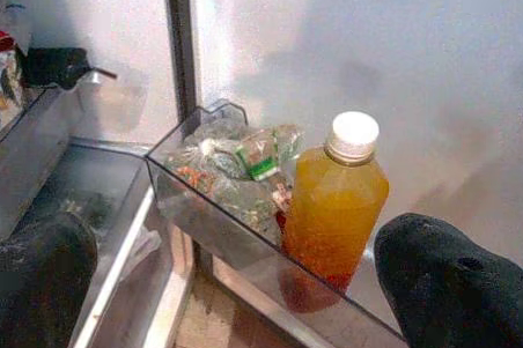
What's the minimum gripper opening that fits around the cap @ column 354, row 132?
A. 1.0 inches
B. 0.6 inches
A. 1.0 inches

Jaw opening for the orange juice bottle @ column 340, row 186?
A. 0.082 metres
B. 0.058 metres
B. 0.058 metres

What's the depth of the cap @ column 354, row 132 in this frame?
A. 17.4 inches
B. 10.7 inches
B. 10.7 inches

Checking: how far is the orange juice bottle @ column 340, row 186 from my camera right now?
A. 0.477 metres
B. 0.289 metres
B. 0.289 metres

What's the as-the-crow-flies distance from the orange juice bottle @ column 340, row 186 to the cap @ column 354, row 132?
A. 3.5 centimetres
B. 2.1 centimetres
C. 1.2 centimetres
A. 3.5 centimetres

